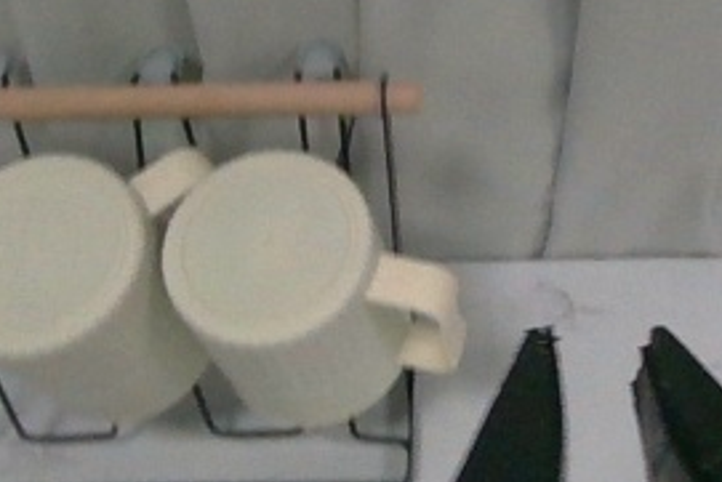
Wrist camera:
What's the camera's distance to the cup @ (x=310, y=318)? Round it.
The depth is 36 centimetres.
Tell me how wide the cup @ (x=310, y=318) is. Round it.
That'd be about 8 centimetres.
